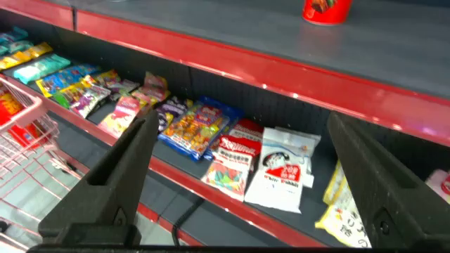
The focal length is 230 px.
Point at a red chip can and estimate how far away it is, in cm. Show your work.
Position in the image: (325, 13)
Opposite edges: (303, 12), (348, 12)
Size in pixels = 348 - 303 = 45 px
Real size ≈ 6.2 cm
Depth = focal length · real size / size in pixels = 230 · 6.2 / 45 = 31.7 cm
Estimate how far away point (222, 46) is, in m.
0.30
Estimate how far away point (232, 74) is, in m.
0.31
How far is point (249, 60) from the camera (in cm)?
29.3
